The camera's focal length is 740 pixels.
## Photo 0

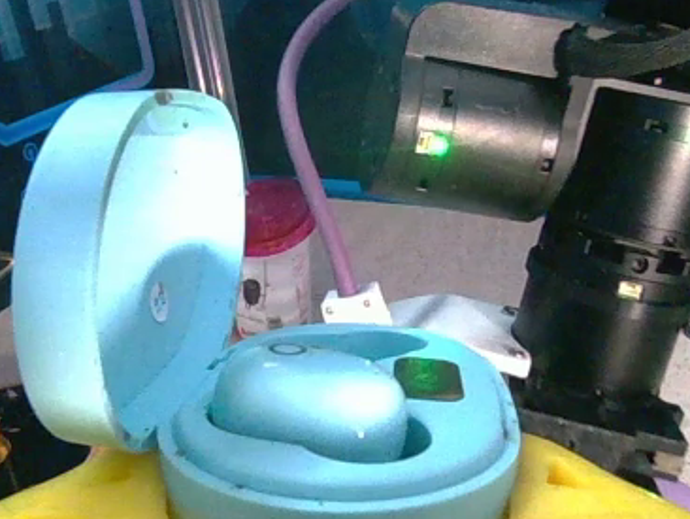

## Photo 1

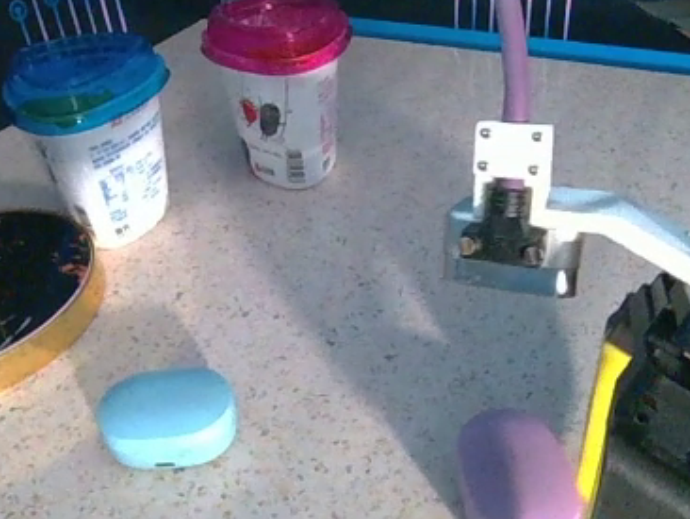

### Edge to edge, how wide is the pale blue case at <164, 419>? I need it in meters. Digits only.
0.041

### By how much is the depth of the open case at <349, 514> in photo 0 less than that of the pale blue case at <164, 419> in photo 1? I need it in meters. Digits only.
0.237

